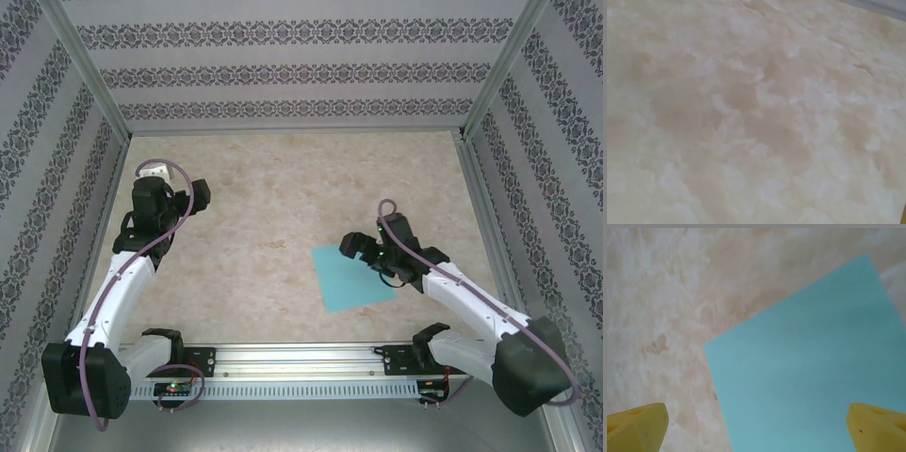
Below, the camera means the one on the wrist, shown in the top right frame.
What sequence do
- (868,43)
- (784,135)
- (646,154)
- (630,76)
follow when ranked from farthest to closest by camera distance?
1. (868,43)
2. (784,135)
3. (630,76)
4. (646,154)

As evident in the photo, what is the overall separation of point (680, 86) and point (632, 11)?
10.8 cm

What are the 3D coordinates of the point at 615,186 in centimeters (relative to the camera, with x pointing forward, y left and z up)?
(29.2, 11.6, -6.1)

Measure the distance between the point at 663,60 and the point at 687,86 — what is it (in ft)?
0.127

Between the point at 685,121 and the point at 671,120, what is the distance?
1.4 cm

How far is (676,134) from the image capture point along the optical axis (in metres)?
0.332

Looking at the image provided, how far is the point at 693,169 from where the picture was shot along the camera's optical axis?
0.322 metres

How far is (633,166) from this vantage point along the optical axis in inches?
11.97

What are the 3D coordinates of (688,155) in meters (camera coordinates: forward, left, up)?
(0.326, 0.062, -0.039)

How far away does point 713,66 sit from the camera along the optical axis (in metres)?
0.383

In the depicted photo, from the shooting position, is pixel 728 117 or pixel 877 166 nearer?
pixel 728 117

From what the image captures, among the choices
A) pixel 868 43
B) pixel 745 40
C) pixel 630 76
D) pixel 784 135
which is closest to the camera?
pixel 630 76

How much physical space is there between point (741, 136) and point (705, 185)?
62 mm

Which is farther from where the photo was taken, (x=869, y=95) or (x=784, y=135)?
(x=869, y=95)

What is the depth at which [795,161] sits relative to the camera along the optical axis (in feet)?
1.189

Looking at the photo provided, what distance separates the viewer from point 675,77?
0.360 meters

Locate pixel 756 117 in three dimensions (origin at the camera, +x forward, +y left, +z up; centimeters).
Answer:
(37.2, 0.0, -0.5)

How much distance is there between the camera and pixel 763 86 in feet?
1.289

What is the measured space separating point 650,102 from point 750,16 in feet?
0.579

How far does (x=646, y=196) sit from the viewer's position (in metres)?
0.297

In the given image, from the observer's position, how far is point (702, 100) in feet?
1.175

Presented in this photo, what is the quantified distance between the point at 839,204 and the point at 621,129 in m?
0.215

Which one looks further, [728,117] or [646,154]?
[728,117]
